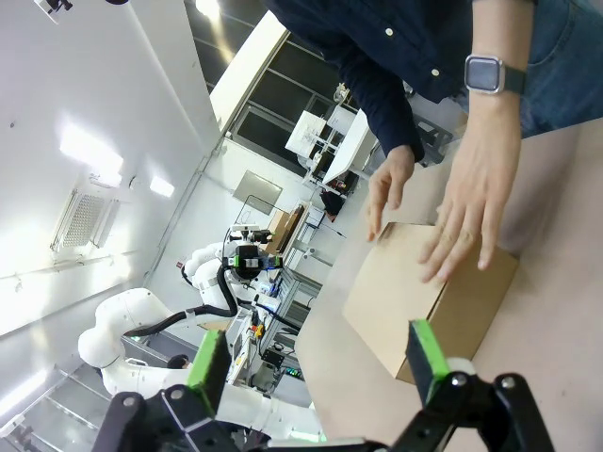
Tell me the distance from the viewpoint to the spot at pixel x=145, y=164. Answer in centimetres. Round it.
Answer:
350 cm
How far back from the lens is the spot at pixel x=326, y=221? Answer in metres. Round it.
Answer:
5.07 m
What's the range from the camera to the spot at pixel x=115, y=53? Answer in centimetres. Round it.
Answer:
193 cm
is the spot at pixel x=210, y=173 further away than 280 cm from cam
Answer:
yes
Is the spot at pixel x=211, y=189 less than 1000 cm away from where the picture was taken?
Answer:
yes
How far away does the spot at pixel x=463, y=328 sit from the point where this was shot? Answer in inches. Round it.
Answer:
13 in
